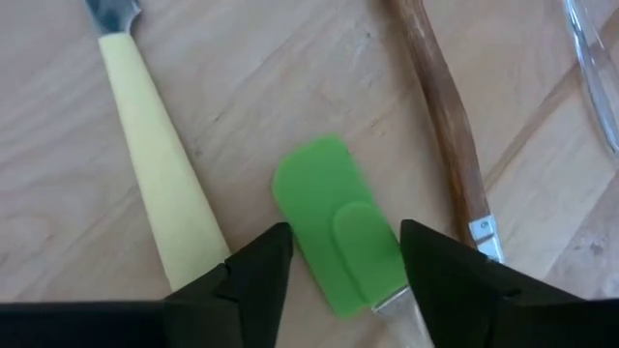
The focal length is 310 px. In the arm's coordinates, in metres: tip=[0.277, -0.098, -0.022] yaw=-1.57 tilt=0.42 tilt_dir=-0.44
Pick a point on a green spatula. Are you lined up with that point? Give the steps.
Green spatula: at (334, 233)
Going straight down, the gripper lands at: (340, 232)
Gap right in the picture ≈ -0.005 m
Gap up in the picture ≈ 0.002 m
Picture right, in the arm's axes = (cos(yaw), sin(yaw)) = (cos(-1.57), sin(-1.57)) = (0.001, -1.000)
Picture up, in the arm's axes = (-sin(yaw), cos(yaw)) = (1.000, 0.001)
Move = gap right * picture right + gap up * picture up = -0.005 * (0.001, -1.000) + 0.002 * (1.000, 0.001) = (0.002, 0.005) m
Target = tip + move = (0.277, -0.098) + (0.002, 0.005) = (0.279, -0.093) m
Length of the move = sqrt(0.002^2 + 0.005^2) = 0.005 m
Lined up (within 0.02 m)? 0.005 < 0.02, so yes
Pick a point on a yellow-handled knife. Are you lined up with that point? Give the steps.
Yellow-handled knife: at (160, 184)
Going straight down, the gripper lands at: (340, 232)
Gap right in the picture ≈ -0.056 m
Gap up in the picture ≈ 0.017 m
Picture right, in the arm's axes = (cos(yaw), sin(yaw)) = (cos(-1.57), sin(-1.57)) = (0.001, -1.000)
Picture up, in the arm's axes = (-sin(yaw), cos(yaw)) = (1.000, 0.001)
Move = gap right * picture right + gap up * picture up = -0.056 * (0.001, -1.000) + 0.017 * (1.000, 0.001) = (0.017, 0.056) m
Target = tip + move = (0.277, -0.098) + (0.017, 0.056) = (0.294, -0.042) m
Length of the move = sqrt(0.017^2 + 0.056^2) = 0.059 m
Lined up (within 0.02 m)? 0.059 >= 0.02, so no
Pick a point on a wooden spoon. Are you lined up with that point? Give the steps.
Wooden spoon: at (441, 126)
Going straight down, the gripper lands at: (340, 232)
Gap right in the picture ≈ 0.032 m
Gap up in the picture ≈ 0.036 m
Picture right, in the arm's axes = (cos(yaw), sin(yaw)) = (cos(-1.57), sin(-1.57)) = (0.001, -1.000)
Picture up, in the arm's axes = (-sin(yaw), cos(yaw)) = (1.000, 0.001)
Move = gap right * picture right + gap up * picture up = 0.032 * (0.001, -1.000) + 0.036 * (1.000, 0.001) = (0.036, -0.032) m
Target = tip + move = (0.277, -0.098) + (0.036, -0.032) = (0.313, -0.130) m
Length of the move = sqrt(0.036^2 + (-0.032)^2) = 0.048 m
Lined up (within 0.02 m)? 0.048 >= 0.02, so no
